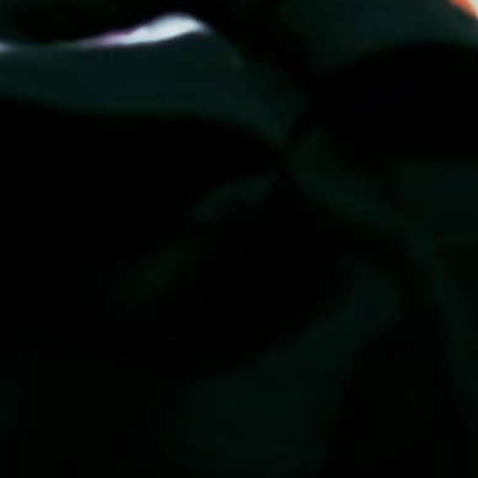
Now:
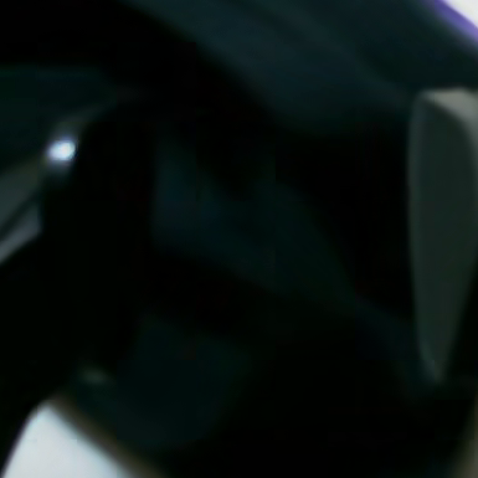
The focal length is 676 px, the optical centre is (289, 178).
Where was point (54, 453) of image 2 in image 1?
out of view
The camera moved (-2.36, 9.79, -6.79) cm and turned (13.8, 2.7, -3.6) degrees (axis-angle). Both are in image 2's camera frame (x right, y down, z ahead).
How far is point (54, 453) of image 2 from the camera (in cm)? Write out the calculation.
Match in image 1: out of view, so can't triangulate
Estimated depth ≈ 17.3 cm
